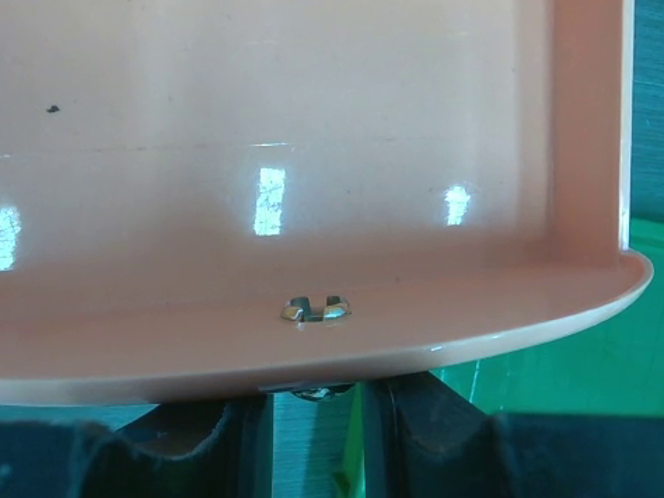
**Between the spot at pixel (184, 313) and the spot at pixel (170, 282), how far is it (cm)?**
1.8

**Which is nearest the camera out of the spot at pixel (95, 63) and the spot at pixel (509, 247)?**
spot at pixel (95, 63)

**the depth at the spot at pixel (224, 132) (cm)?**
17.1

